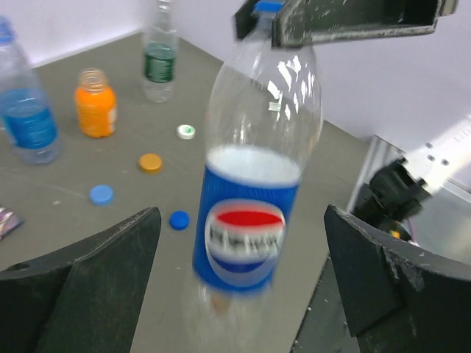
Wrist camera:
Query: Which side edge of the image is the white cap at pixel (x=185, y=132) not nearer to than the orange bottle at pixel (x=96, y=99), right or left?
Result: Left.
Query: Tapping the orange bottle at pixel (x=96, y=99) on its right edge sends it which way, away from the centre or toward the centre of the image?
Result: Away from the centre.
Query: Is the white cap at pixel (x=185, y=132) the wrong answer to 'which is more to the right in this image, the white cap at pixel (x=185, y=132) or the blue cap at pixel (x=101, y=194)?'
Result: No.
Query: To reach the blue cap at pixel (x=101, y=194) from the image centre, should the gripper move away from or towards the image's right edge?
Result: Away from.
